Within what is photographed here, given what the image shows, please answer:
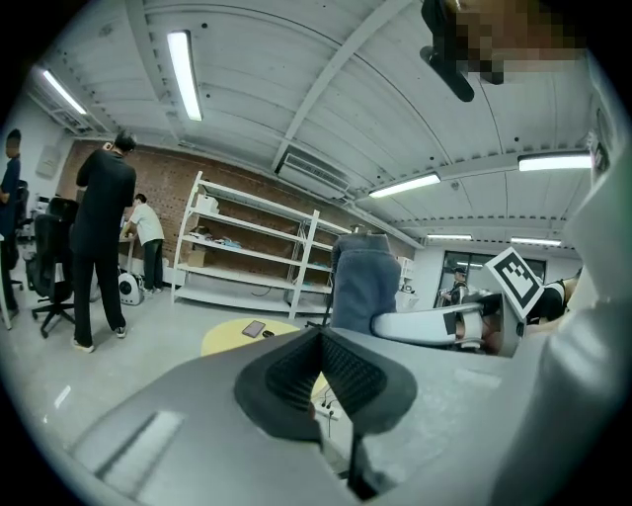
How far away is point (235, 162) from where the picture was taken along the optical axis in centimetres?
225.3

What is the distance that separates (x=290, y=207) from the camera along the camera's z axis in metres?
2.907

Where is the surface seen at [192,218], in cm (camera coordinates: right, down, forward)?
(-212.1, -60.6, 205.4)

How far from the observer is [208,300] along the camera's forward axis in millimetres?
1860

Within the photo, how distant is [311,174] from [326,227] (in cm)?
112.1

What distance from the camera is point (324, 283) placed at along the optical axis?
10.880 ft

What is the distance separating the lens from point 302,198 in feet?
9.826

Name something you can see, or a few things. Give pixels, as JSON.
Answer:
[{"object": "cloth", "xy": [362, 288]}]

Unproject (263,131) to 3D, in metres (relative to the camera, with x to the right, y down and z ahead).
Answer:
(-0.715, -1.614, 1.572)

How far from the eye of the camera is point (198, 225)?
7.045ft

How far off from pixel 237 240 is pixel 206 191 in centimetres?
101.8

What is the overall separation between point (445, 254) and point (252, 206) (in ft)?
19.407

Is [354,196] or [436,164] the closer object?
[436,164]

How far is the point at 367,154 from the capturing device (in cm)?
188.5

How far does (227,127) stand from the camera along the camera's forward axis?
172.7 cm

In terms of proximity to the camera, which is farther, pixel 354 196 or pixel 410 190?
pixel 354 196

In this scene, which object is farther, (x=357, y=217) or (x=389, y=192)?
(x=357, y=217)

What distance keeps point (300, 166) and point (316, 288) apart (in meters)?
2.154
